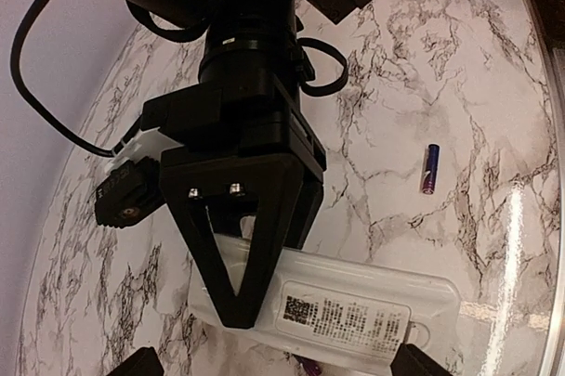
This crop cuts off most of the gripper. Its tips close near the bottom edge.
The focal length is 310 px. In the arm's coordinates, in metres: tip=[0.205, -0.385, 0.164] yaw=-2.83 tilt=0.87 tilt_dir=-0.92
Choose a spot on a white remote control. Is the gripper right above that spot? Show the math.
White remote control: pixel (361, 314)
Spot straight below the gripper: (311, 354)
Gap right in the picture ≈ 0.024 m
Gap up in the picture ≈ 0.016 m
Picture right, in the arm's axes = (cos(yaw), sin(yaw)) = (cos(-2.83), sin(-2.83)) = (-0.952, -0.307)
Picture up, in the arm's axes = (-sin(yaw), cos(yaw)) = (0.307, -0.952)
Move = gap right · picture right + gap up · picture up = 0.024 · (-0.952, -0.307) + 0.016 · (0.307, -0.952) = (-0.018, -0.023) m
Goal = tip + move = (0.205, -0.385) + (-0.018, -0.023) = (0.187, -0.408) m
Length of the move = √((-0.018)² + (-0.023)²) = 0.029 m
Lined up (within 0.02 m)? 0.029 ≥ 0.02, so no
